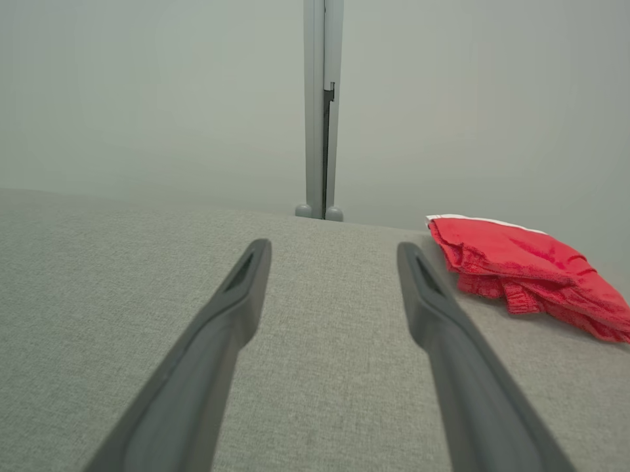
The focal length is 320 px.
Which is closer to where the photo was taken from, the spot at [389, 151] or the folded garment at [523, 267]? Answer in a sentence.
The nearer one is the folded garment at [523, 267].

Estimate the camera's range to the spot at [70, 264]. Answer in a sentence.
I'd estimate 12.6 inches.

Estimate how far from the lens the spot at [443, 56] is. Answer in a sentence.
It's about 20.1 inches away.

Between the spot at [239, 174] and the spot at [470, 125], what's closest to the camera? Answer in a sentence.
I'd say the spot at [470, 125].

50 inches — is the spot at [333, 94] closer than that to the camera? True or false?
true

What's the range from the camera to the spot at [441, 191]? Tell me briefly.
Somewhere near 24.8 inches.

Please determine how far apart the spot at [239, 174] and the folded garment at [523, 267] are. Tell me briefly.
Around 23.8 inches.

